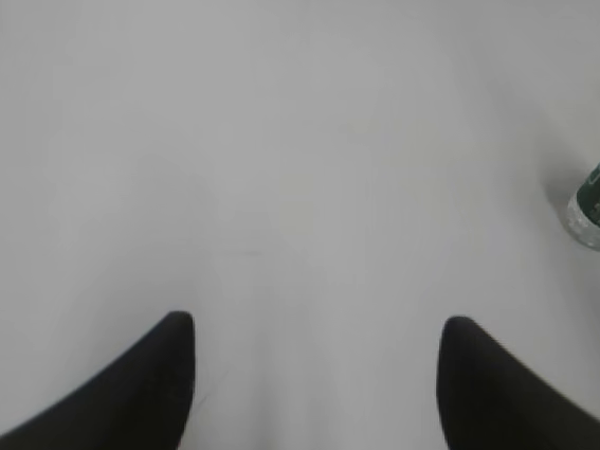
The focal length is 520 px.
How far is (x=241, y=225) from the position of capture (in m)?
0.424

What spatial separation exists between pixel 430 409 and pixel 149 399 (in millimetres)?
289

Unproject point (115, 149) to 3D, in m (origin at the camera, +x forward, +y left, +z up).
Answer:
(0.465, 0.163, 0.067)

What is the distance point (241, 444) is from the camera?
32.7cm

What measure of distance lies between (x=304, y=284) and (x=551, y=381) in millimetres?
183

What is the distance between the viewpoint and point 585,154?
49.4 cm

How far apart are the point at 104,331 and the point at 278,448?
0.142m

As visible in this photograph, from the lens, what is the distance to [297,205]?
438 mm

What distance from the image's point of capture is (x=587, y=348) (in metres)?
0.370

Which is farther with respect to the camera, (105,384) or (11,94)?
(11,94)

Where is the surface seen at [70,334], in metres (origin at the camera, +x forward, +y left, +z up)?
(0.363, 0.155, -0.073)

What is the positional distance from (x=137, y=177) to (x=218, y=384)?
0.196 m

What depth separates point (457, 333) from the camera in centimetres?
10.8

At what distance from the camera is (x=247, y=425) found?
333mm

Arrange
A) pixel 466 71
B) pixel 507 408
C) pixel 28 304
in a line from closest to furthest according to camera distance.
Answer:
pixel 507 408
pixel 28 304
pixel 466 71

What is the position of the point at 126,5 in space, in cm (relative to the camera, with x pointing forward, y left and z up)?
(59.9, 19.9, 25.2)

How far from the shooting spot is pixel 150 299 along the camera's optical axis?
0.381 m

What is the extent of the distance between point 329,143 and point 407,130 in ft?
0.266

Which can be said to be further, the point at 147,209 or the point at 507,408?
the point at 147,209

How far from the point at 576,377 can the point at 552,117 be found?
28.2 centimetres

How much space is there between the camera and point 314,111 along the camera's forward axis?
511mm

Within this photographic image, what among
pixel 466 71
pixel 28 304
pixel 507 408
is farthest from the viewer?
pixel 466 71

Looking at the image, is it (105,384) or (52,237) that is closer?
(105,384)
